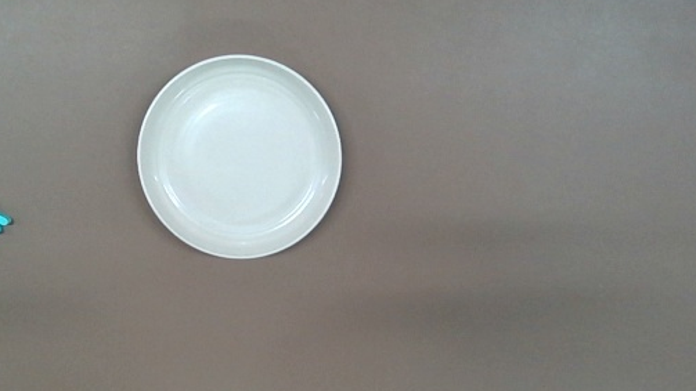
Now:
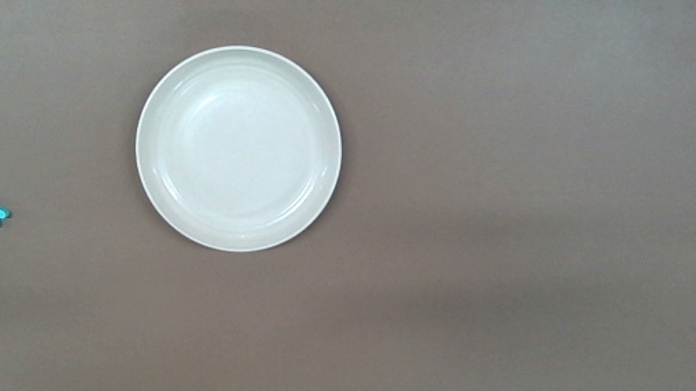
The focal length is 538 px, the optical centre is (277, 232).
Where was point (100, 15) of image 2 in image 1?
[102, 24]
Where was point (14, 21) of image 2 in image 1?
[17, 30]
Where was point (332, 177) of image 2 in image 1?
[332, 185]
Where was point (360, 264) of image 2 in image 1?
[360, 271]
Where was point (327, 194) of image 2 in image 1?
[327, 201]
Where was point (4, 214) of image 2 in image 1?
[6, 221]
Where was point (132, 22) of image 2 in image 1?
[134, 31]
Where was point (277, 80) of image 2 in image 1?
[278, 89]
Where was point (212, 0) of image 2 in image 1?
[213, 9]
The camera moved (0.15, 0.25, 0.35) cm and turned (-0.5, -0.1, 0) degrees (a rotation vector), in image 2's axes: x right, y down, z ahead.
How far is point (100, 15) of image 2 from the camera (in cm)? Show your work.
Match in image 1: (102, 24)
Lens distortion: small
Corrected for the turn = (102, 24) rotated by (0.5, 0.1, 0) degrees = (102, 19)
Disparity in y = 19 − 15 = 4 px, too small to triangulate
Depth by eye ≈ 50.6 cm
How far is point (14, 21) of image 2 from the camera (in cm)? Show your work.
Match in image 1: (17, 30)
Lens distortion: small
Corrected for the turn = (17, 30) rotated by (0.5, 0.1, 0) degrees = (17, 25)
Disparity in y = 25 − 21 = 4 px, too small to triangulate
Depth by eye ≈ 50.7 cm
